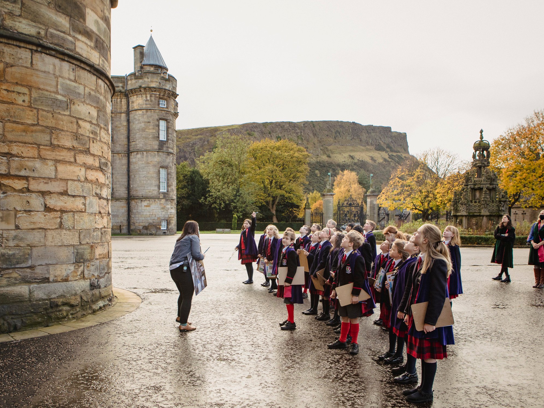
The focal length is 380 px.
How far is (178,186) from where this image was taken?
47724 mm

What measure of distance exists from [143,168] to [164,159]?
5.98 feet

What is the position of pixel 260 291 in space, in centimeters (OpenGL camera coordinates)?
(-27, -203, -891)

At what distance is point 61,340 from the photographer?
516 cm

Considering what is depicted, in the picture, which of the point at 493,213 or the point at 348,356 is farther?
the point at 493,213

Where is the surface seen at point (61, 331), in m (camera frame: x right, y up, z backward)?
(-3.07, -1.86, -5.50)

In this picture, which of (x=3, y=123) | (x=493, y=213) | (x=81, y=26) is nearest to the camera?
(x=3, y=123)

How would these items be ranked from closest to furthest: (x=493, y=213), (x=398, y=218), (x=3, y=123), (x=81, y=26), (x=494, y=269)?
(x=3, y=123) < (x=81, y=26) < (x=494, y=269) < (x=493, y=213) < (x=398, y=218)

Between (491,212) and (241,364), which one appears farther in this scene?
(491,212)

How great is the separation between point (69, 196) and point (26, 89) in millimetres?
1709

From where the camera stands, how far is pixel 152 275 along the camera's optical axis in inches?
428

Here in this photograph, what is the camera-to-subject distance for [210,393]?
12.1ft

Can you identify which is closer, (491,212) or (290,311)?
(290,311)

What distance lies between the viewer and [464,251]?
18.9 metres

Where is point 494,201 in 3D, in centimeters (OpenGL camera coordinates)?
(1226, 13, -2163)

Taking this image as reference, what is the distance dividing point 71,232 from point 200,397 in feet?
12.7

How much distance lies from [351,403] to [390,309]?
204cm

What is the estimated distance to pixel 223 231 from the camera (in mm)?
41128

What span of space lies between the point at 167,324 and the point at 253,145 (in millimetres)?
48525

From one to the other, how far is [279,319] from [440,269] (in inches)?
135

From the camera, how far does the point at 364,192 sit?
70548 mm

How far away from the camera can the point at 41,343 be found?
5.00m

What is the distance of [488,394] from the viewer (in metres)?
3.76
